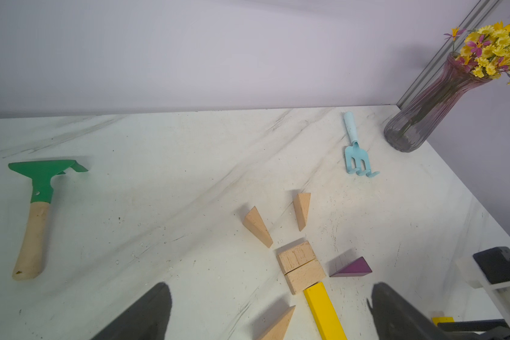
Q: After a 14 inches push forward along its pointing axis, is the end effector still shy of the green rake located at x=41, y=179?
A: No
Q: How should I move, left or right, to get my gripper in line with the green rake located at x=41, y=179?
A: Left
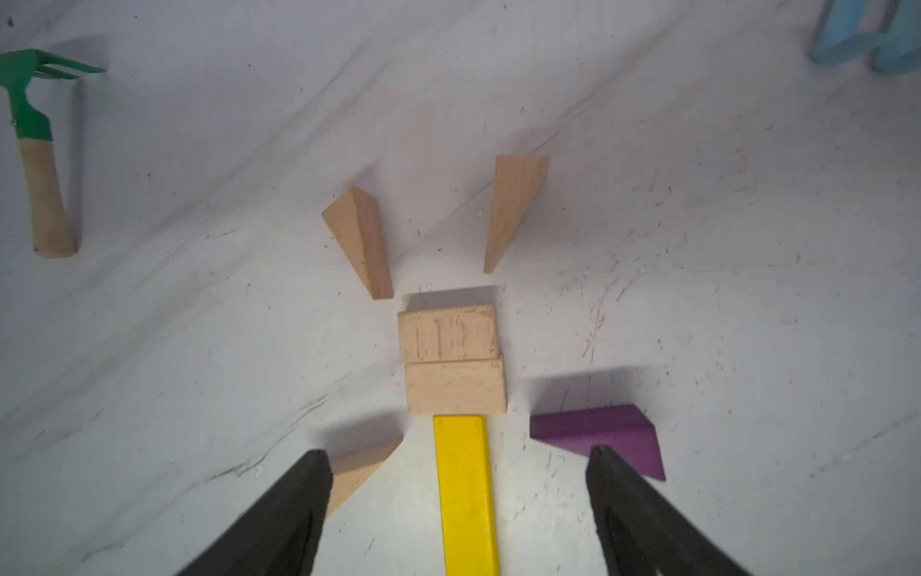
Q: After a 1.4 inches push forward along its pointing axis, is the end effector still shy of the purple wedge located at x=597, y=433?
A: Yes
Q: How should I move, left or right, to get my gripper in line with the purple wedge located at x=597, y=433?
A: Right
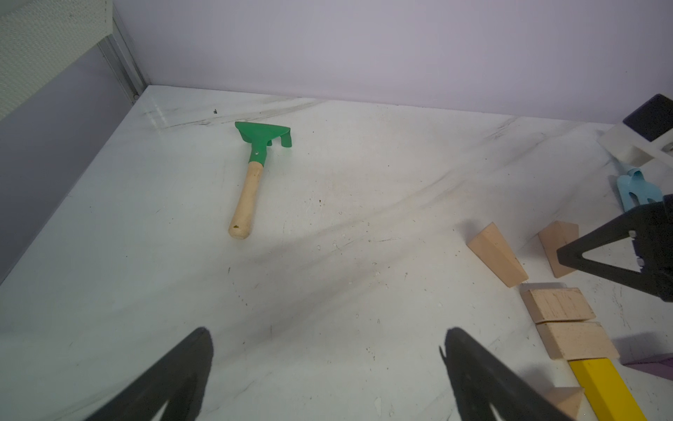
Q: After a 3.4 inches push forward along its pointing axis, is the end effector still shy of the green rake located at x=251, y=182?
A: Yes
Q: How should I move, left or right, to get my gripper in line with the green rake located at x=251, y=182?
A: Left
